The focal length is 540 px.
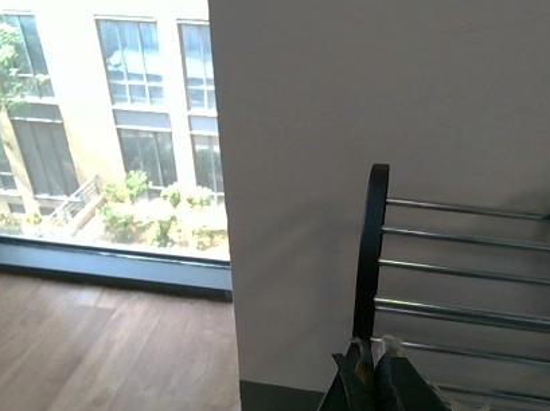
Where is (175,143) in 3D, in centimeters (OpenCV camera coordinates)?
(-20.3, -12.7, 114.1)

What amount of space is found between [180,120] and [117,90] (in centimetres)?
13.7

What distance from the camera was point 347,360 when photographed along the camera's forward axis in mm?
89

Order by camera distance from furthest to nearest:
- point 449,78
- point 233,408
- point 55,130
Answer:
point 55,130, point 233,408, point 449,78

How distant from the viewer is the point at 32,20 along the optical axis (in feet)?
3.55

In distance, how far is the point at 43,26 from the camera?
3.549 feet

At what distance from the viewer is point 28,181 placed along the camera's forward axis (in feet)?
4.27

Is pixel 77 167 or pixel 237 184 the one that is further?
pixel 77 167

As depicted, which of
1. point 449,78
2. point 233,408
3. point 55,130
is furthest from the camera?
point 55,130

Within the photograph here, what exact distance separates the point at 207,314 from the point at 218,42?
72.0 centimetres

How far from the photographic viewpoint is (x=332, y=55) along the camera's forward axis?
0.55 metres

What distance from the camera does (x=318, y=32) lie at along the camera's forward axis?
0.54 meters

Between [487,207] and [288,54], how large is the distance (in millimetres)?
268

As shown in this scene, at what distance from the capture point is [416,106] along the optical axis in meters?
0.55

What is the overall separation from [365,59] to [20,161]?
0.99 metres

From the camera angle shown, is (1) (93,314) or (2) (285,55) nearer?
(2) (285,55)

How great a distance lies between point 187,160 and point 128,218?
23.5 centimetres

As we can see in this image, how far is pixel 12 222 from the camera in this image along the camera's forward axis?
1.37 meters

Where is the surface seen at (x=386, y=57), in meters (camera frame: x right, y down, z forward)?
(0.111, -0.147, 0.535)

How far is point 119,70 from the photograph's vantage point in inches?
42.76

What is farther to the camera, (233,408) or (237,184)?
(233,408)

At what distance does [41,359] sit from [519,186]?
3.097 ft

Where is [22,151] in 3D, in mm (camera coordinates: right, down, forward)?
(-563, -120, 1262)
